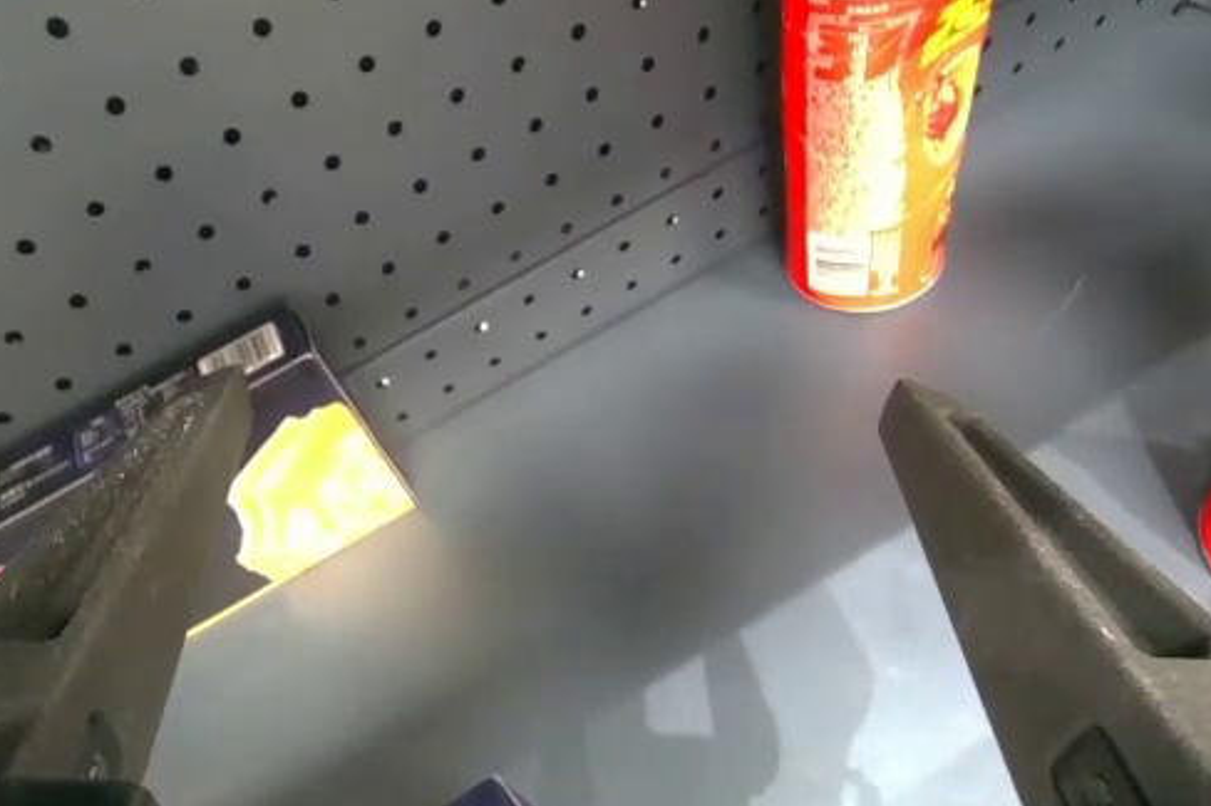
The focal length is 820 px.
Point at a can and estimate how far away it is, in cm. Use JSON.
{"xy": [879, 45], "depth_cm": 26.6}
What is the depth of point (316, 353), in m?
0.291
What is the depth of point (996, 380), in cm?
32.6
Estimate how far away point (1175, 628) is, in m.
0.081
